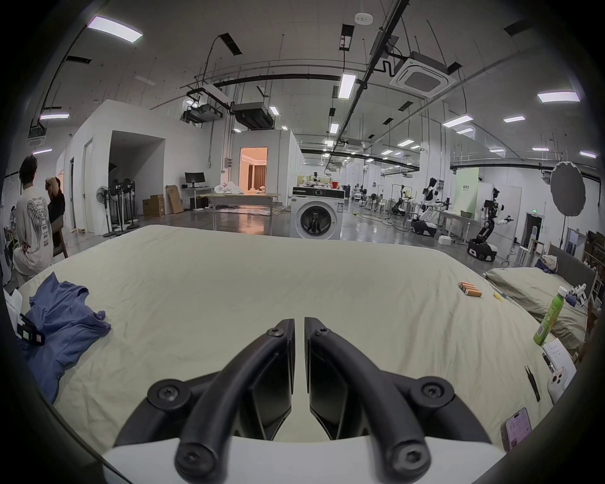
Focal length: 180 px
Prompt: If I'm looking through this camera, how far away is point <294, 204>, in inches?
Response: Depth: 77.2 in.

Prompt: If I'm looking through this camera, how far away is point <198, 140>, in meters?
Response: It's roughly 5.163 m from the lens.

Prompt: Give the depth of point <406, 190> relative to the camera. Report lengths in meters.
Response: About 6.988 m from the camera.

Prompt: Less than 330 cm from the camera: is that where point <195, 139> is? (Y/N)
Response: N.

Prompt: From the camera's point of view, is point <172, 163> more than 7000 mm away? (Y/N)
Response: N.

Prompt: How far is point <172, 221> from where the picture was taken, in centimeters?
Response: Roughly 360.8 cm from the viewpoint.

